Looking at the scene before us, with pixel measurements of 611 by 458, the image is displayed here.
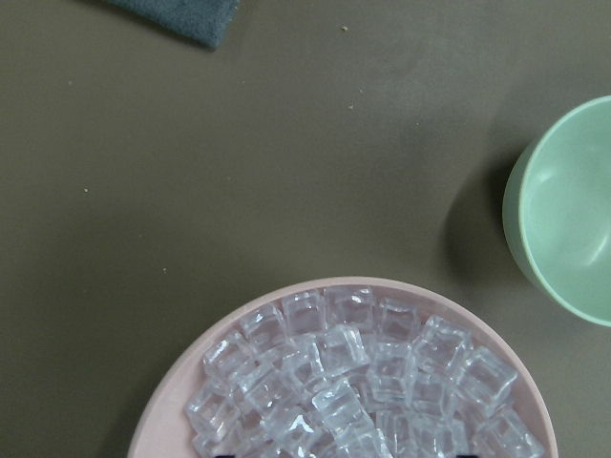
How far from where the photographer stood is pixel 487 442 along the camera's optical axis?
0.734ft

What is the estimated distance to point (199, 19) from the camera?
0.274 metres

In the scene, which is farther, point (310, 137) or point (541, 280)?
point (310, 137)

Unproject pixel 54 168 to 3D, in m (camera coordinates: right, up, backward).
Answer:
(-0.158, 0.037, -0.277)

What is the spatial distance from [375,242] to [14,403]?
0.251m

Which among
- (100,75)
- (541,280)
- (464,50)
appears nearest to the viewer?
(541,280)

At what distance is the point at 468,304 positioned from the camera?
0.304 metres

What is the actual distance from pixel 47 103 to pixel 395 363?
261 mm

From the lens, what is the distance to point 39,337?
0.276 meters

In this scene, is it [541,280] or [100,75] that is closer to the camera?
[541,280]

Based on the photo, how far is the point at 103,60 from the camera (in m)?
0.280

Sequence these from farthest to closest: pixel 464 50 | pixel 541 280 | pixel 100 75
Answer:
pixel 464 50 > pixel 100 75 > pixel 541 280

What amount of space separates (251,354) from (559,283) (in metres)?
0.207

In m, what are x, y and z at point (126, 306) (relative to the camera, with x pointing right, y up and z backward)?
(-0.115, -0.051, -0.281)

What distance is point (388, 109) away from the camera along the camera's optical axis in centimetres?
29.7

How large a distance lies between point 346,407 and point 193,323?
0.368ft

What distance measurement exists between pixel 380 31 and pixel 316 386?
9.04 inches

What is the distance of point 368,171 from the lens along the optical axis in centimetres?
29.6

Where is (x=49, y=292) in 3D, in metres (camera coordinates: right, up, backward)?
(-0.162, -0.041, -0.277)

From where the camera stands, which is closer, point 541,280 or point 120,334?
point 541,280

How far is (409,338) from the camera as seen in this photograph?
9.08 inches

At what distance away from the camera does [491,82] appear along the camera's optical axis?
304 millimetres

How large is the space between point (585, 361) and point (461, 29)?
24.9 centimetres
